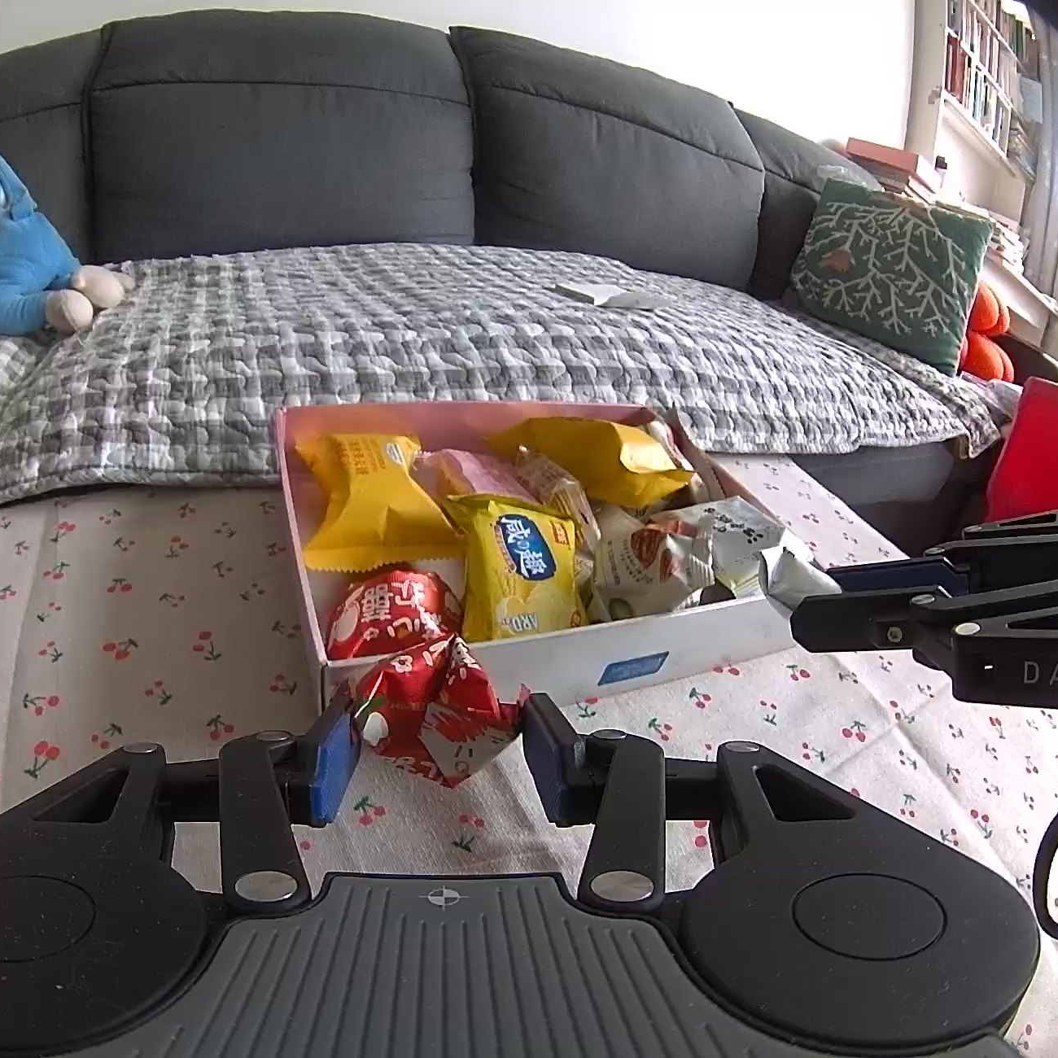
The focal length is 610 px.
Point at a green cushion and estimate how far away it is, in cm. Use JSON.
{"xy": [885, 266], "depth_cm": 79.4}
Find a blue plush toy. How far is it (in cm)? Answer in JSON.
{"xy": [7, 255], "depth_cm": 44.9}
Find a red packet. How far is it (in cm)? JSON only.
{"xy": [428, 710], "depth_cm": 14.0}
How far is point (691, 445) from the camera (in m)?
0.35
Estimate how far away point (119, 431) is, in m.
0.33
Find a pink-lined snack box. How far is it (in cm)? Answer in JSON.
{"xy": [618, 655], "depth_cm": 22.9}
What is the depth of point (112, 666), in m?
0.24
